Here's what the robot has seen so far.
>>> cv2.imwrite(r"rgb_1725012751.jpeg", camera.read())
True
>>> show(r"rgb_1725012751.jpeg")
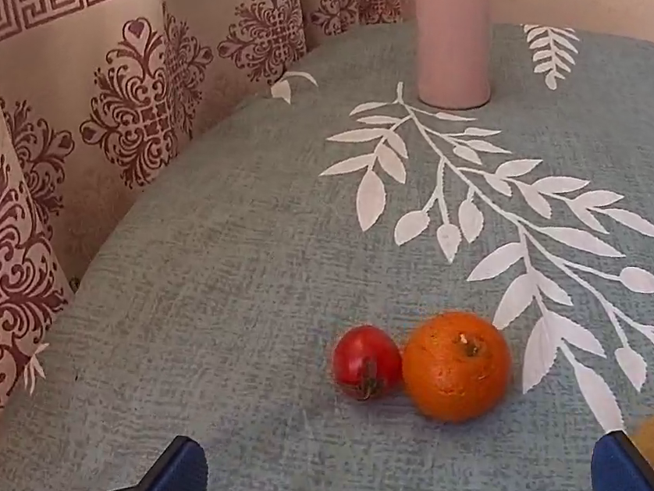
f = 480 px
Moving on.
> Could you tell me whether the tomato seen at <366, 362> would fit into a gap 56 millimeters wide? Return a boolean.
true
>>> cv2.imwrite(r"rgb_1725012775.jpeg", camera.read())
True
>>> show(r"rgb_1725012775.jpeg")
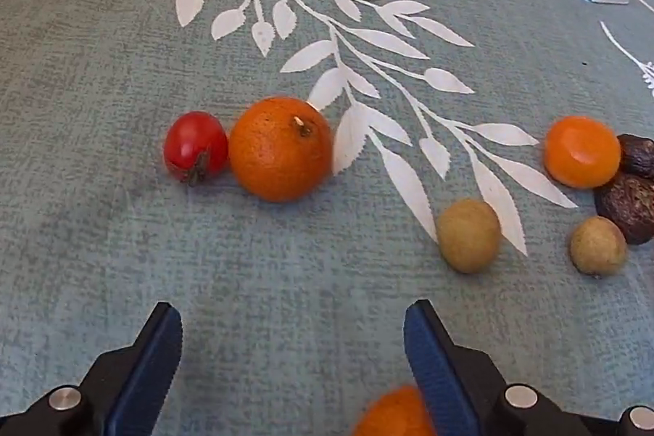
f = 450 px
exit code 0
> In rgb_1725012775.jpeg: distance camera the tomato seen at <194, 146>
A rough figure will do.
Around 156 millimeters.
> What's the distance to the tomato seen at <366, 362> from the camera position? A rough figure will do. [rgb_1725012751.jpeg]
It's roughly 165 millimeters from the lens.
